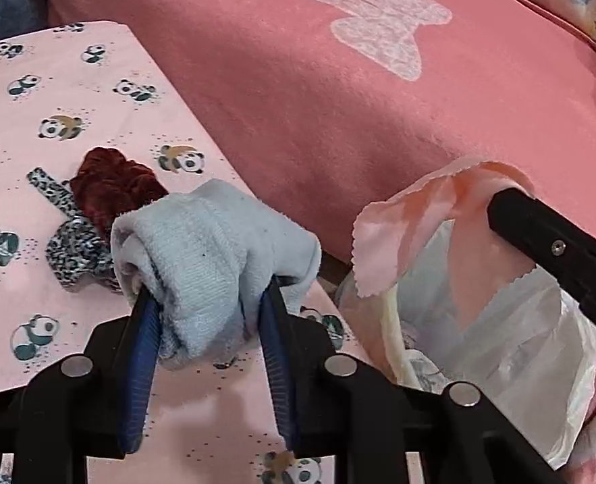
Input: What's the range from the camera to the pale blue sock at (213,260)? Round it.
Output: 4 in.
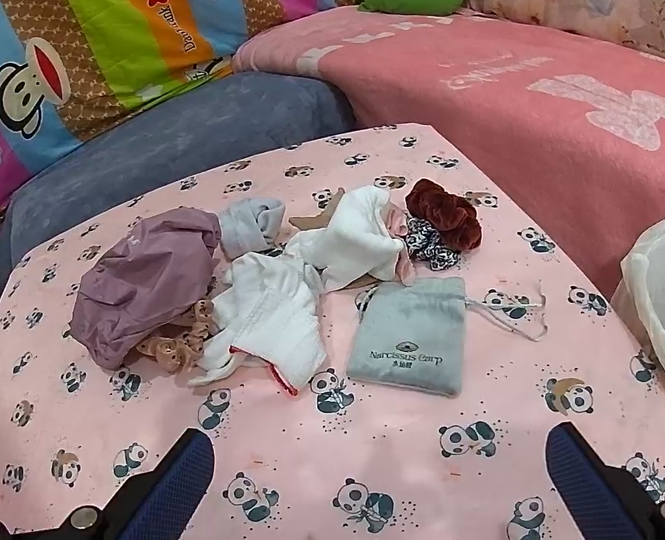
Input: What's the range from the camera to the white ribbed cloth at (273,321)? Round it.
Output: 10 in.
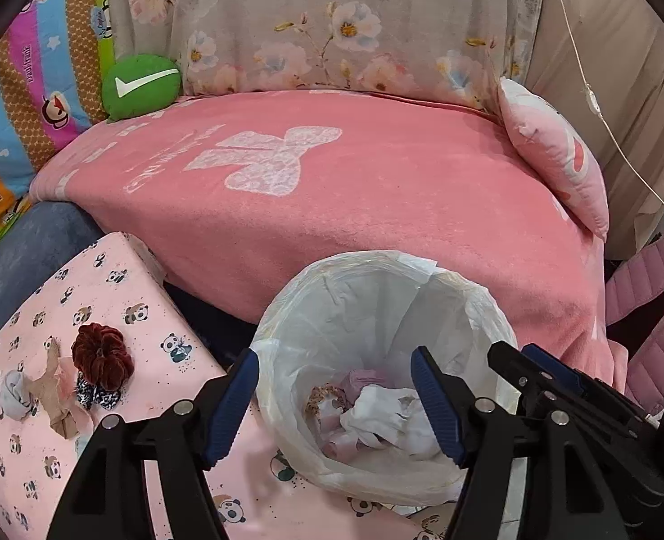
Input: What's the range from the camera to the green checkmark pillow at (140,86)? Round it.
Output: 27 in.
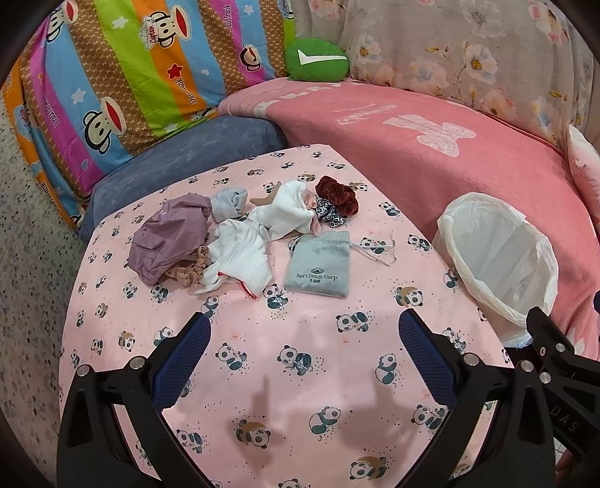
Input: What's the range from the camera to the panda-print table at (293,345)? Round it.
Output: 9 in.
